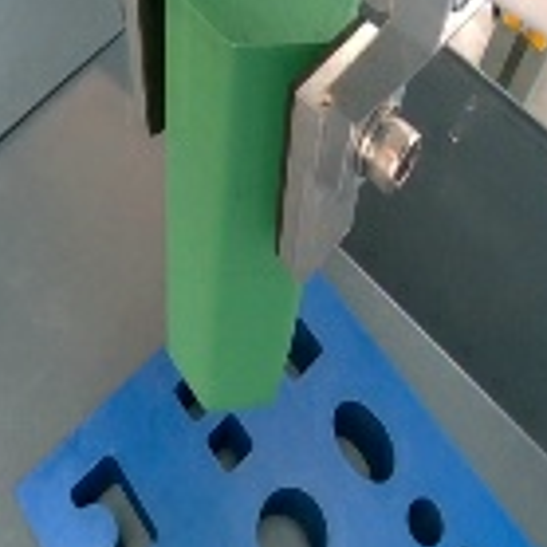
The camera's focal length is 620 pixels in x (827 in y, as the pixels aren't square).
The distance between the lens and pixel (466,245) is 0.45 metres.
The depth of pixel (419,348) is 0.49 metres.
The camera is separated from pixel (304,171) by 0.12 metres.
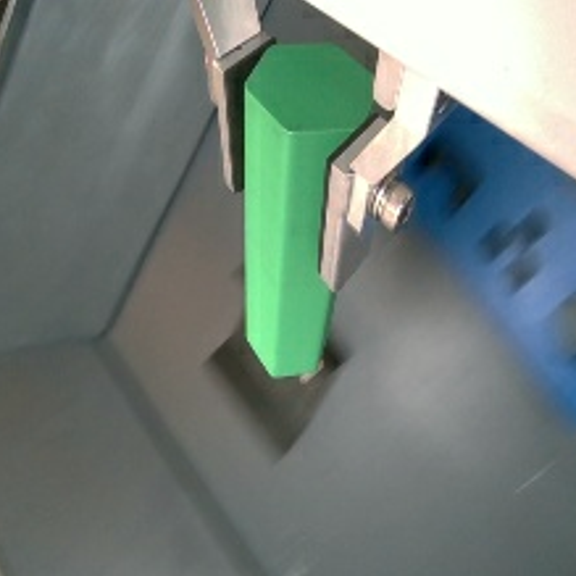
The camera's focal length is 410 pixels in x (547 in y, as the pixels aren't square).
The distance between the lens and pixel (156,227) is 0.54 metres.
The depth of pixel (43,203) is 0.49 metres.
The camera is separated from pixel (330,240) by 0.12 metres.
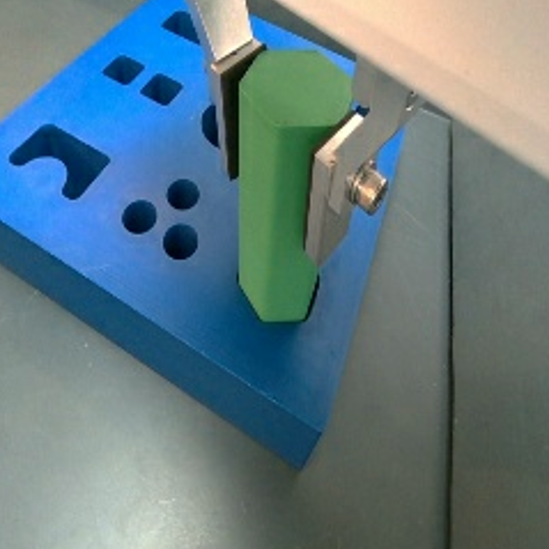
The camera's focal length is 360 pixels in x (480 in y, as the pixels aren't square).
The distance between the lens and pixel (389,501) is 0.20 metres.
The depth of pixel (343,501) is 0.19 metres.
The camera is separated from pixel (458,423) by 0.21 metres.
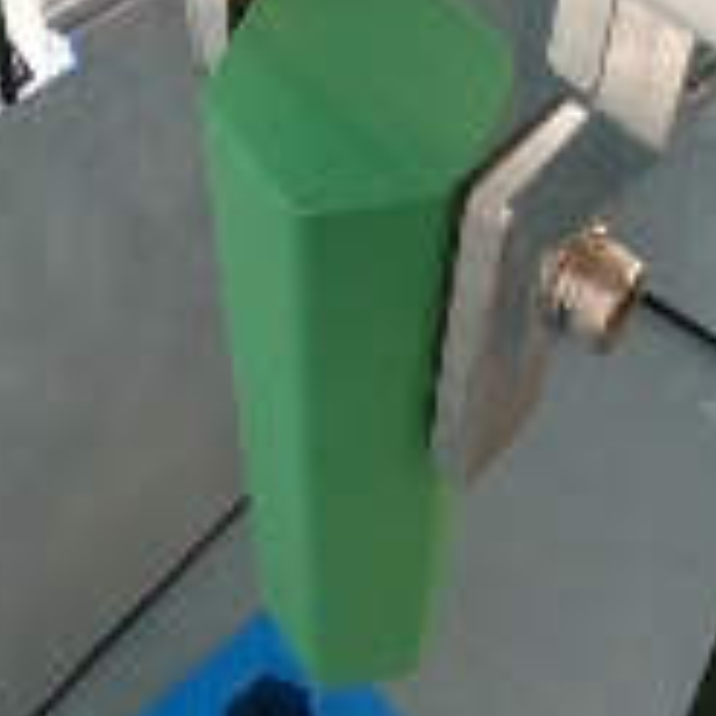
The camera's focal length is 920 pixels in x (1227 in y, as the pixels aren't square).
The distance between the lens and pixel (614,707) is 0.46 metres.
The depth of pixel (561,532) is 0.53 metres.
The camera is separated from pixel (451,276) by 0.12 metres.
